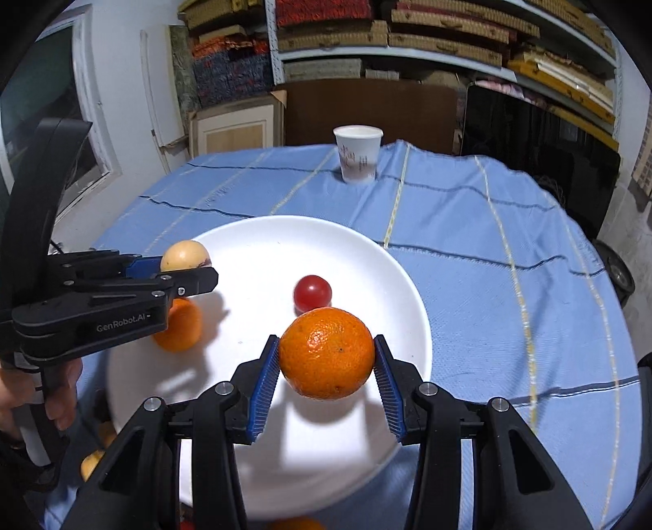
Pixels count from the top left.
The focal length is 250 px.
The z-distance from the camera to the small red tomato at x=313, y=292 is 0.186 m.
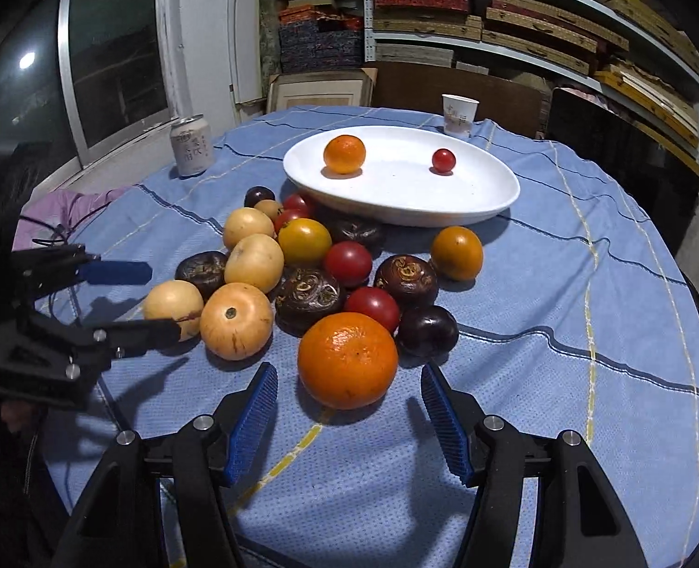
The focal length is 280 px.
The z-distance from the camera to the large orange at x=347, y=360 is 0.114 m.
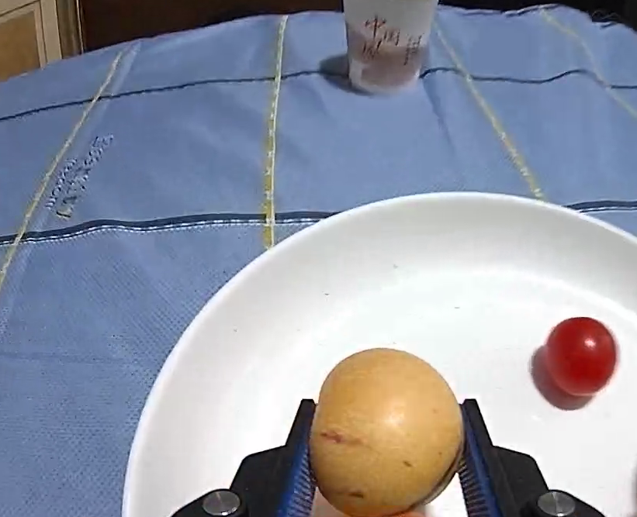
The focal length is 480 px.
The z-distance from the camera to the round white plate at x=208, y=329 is 0.158 m.
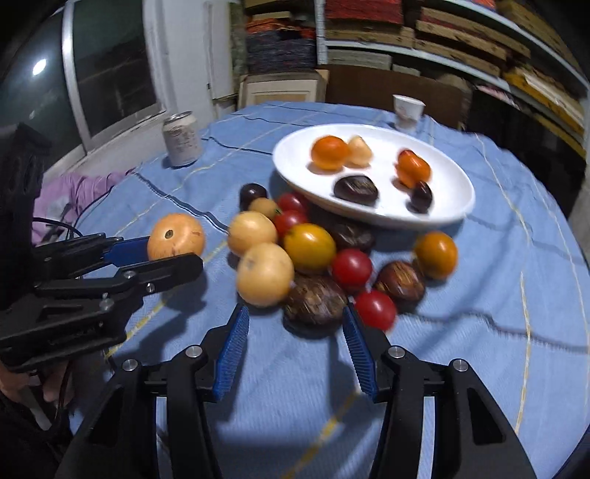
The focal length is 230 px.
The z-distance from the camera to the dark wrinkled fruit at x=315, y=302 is 0.138 m.
